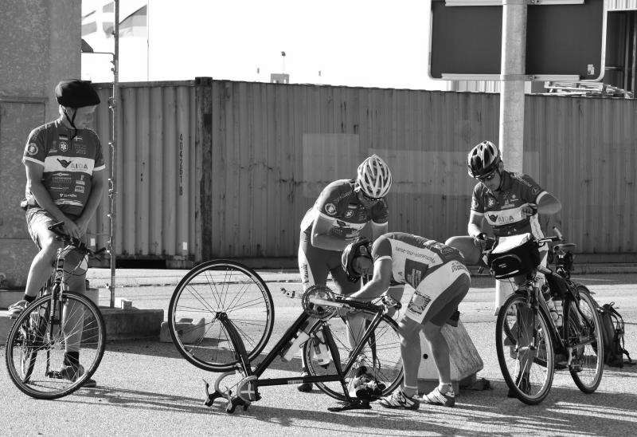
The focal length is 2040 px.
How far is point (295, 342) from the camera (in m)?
13.531
